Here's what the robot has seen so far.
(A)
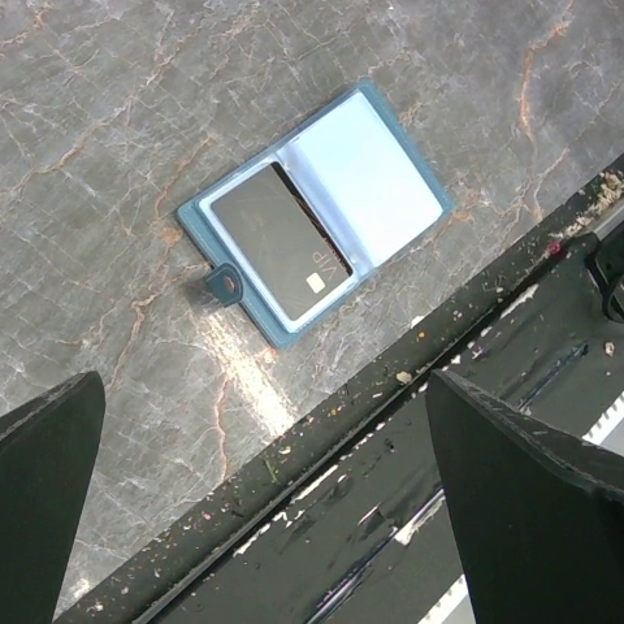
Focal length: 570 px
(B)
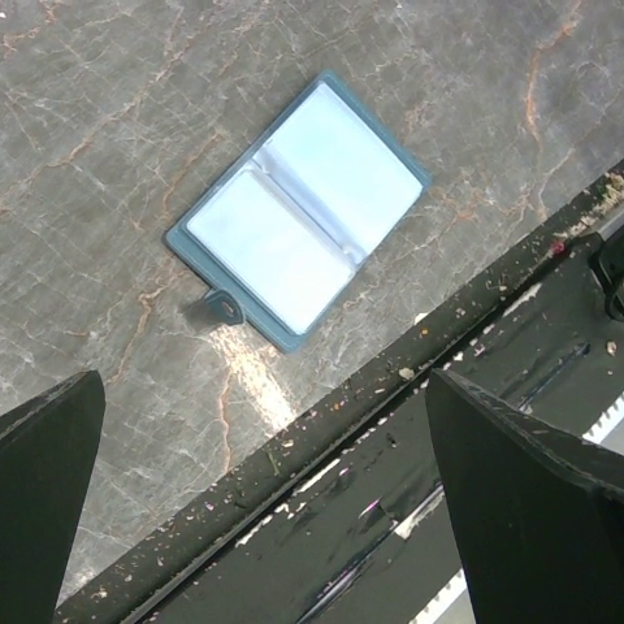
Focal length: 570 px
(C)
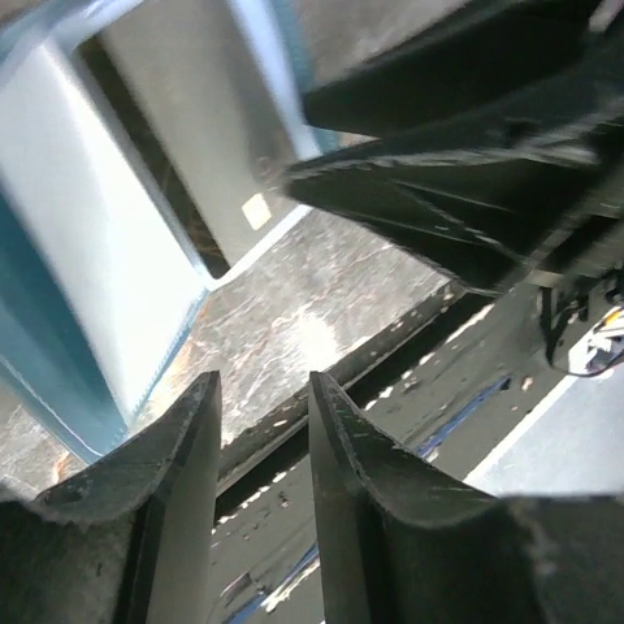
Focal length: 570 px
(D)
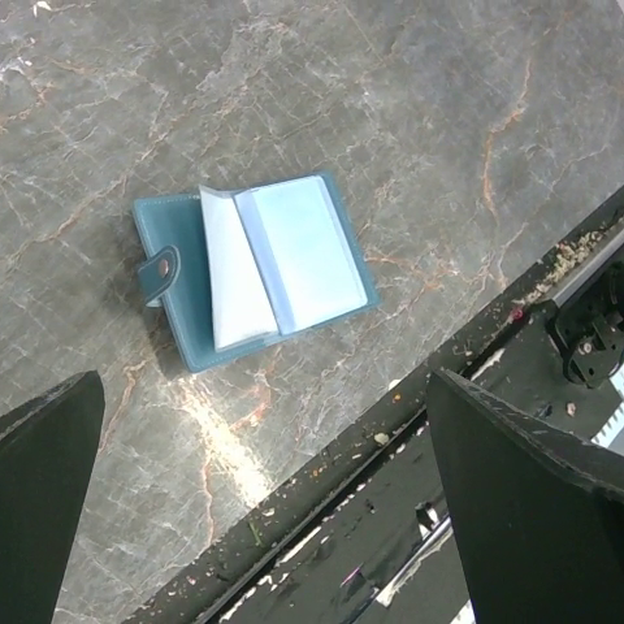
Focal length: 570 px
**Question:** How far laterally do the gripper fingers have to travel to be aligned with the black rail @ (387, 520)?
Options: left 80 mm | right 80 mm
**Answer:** right 80 mm

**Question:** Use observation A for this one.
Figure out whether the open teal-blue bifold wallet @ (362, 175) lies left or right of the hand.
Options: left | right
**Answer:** right

